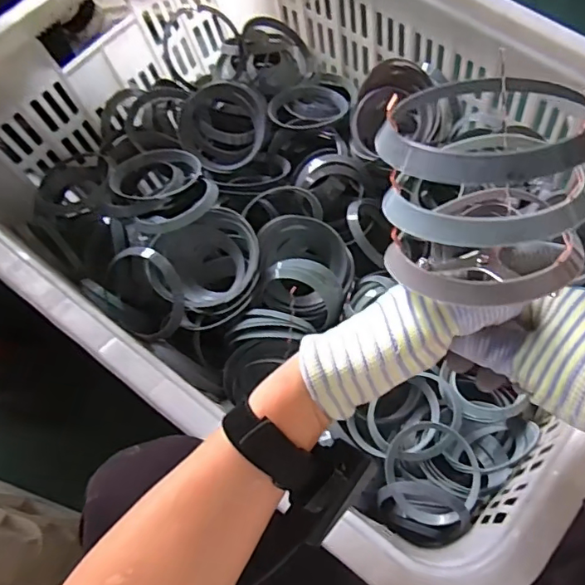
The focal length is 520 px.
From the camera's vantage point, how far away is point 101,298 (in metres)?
0.71

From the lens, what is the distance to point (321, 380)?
30.0 centimetres

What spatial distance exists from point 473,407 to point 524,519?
0.23m

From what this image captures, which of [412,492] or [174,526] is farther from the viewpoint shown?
[412,492]

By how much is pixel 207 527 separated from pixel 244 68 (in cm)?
72.1

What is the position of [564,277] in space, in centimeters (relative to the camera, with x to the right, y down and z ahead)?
(14.3, -0.7, 25.2)

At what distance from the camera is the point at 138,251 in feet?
2.25

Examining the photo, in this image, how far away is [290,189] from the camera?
0.73 metres

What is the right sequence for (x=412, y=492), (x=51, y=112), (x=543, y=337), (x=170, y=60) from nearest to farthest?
(x=543, y=337) → (x=412, y=492) → (x=51, y=112) → (x=170, y=60)

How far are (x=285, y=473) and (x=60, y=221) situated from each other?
0.65 metres

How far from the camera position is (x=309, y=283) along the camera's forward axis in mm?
697

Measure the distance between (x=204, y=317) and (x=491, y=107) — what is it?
0.47 meters

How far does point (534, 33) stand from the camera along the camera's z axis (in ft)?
1.93

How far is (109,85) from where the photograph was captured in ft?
2.70

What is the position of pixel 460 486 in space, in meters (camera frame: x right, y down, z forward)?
(0.198, 0.231, 0.557)

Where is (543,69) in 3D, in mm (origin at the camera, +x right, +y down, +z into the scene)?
(295, -254, 598)

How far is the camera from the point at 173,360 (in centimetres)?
68.1

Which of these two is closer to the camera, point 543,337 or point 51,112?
point 543,337

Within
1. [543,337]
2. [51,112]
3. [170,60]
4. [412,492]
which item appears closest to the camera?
[543,337]

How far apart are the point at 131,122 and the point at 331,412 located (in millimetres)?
646

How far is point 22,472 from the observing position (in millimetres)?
1060

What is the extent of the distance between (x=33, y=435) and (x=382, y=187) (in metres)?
0.82

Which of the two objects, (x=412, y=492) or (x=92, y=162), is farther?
(x=92, y=162)
